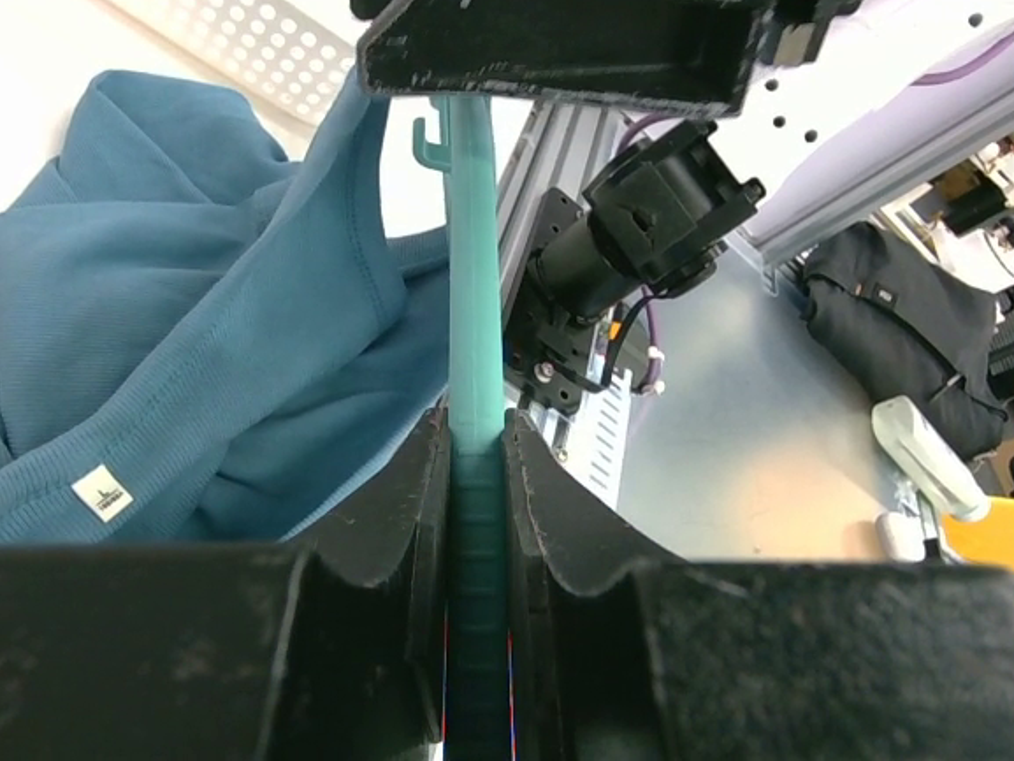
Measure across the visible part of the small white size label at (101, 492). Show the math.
True span: about 1.6 cm
Endpoints: (86, 476), (120, 512)
Span in pixels = sqrt((120 - 86)^2 + (512 - 476)^2) = 50 px
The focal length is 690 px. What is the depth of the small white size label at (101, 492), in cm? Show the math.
Depth = focal length * true span / span in pixels = 690 * 1.6 / 50 = 22.1 cm
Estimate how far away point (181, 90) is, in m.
0.337
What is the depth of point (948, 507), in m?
0.747
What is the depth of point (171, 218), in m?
0.286
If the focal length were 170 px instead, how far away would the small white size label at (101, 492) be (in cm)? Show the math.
Depth = focal length * true span / span in pixels = 170 * 1.6 / 50 = 5.4 cm
